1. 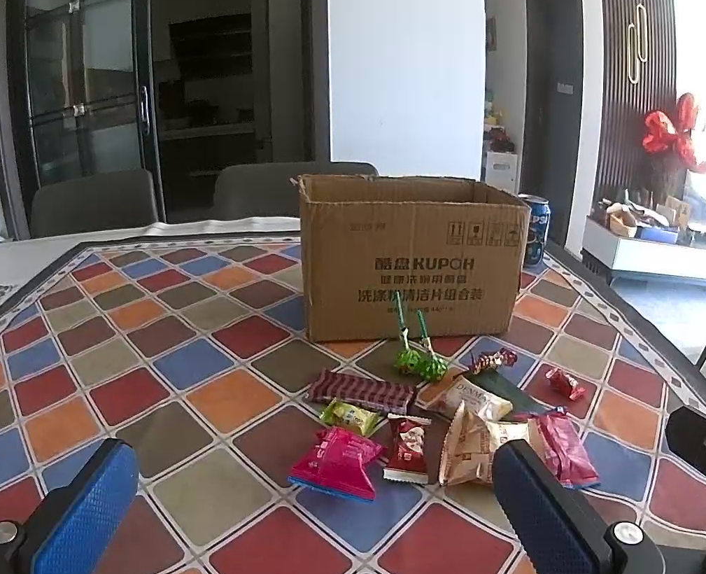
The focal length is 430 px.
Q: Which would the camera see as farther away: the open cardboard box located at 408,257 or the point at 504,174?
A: The point at 504,174 is the farther one.
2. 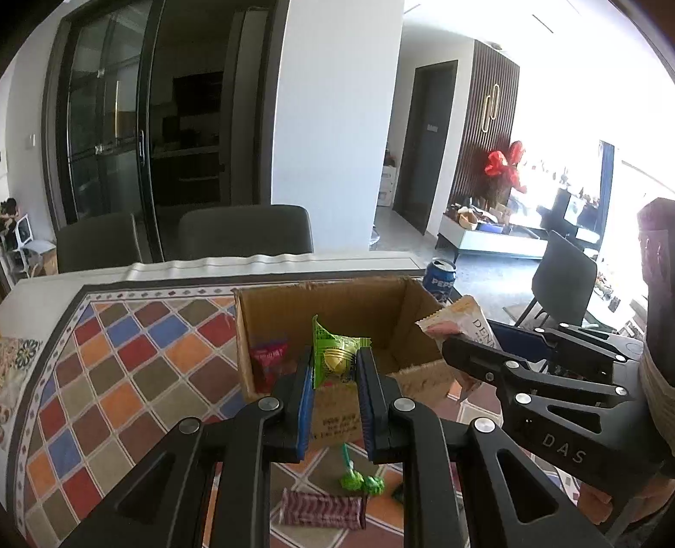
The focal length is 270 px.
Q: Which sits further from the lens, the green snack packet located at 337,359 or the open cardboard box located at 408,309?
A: That's the open cardboard box.
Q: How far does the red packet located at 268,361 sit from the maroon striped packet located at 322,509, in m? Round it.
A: 0.20m or so.
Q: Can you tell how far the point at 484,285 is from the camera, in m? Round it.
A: About 2.12m from the camera.
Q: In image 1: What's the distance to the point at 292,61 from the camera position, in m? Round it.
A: Roughly 1.55m from the viewpoint.
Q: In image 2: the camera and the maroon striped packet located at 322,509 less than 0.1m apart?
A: no
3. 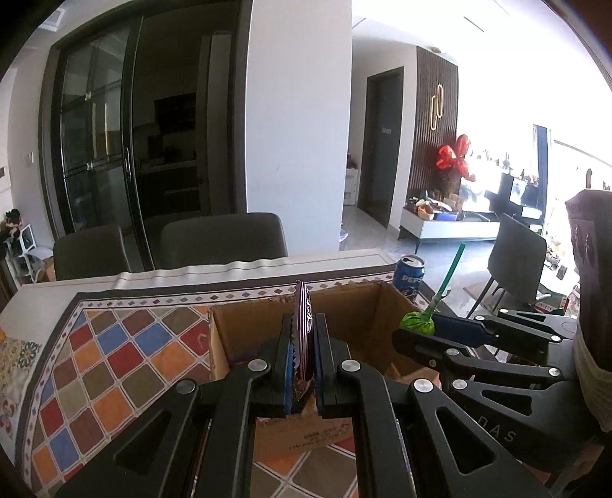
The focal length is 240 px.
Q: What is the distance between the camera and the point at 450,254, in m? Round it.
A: It's 2.30m away.
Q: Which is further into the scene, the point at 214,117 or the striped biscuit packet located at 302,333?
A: The point at 214,117 is further away.
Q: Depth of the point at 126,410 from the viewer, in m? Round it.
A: 0.23m from the camera.
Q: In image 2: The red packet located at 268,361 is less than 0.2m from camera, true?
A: no
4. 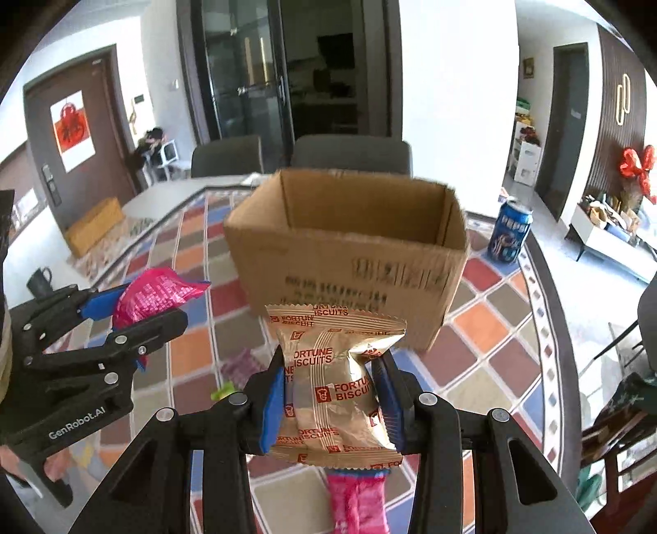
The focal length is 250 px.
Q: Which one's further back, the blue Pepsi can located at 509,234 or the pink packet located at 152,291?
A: the blue Pepsi can
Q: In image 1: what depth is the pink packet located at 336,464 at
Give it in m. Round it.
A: That's 0.26m.
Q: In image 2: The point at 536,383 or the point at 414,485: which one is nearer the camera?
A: The point at 414,485 is the nearer one.
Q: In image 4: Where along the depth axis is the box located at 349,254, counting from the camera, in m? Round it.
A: Around 0.21m.
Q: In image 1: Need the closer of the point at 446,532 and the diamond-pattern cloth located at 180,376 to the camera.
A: The point at 446,532 is closer.
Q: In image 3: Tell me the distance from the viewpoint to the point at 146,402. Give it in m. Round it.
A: Its depth is about 0.25m.
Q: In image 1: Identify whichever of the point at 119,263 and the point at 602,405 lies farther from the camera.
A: I think the point at 119,263.
